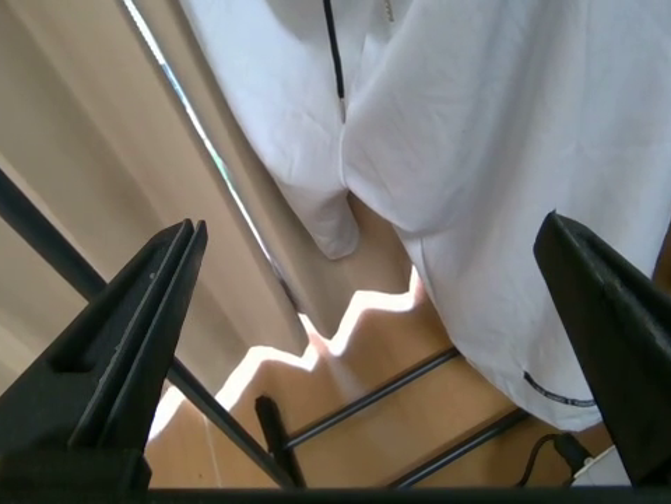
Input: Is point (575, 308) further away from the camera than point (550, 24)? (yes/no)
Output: no
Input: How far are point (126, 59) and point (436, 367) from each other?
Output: 0.717 m
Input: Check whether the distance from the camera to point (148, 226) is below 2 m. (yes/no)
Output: yes
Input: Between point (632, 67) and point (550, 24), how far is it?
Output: 0.042 m
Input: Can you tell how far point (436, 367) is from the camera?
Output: 0.882 m
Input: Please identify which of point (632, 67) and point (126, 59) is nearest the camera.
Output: point (632, 67)
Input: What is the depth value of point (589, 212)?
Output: 0.272 m
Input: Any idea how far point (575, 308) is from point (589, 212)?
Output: 0.164 m
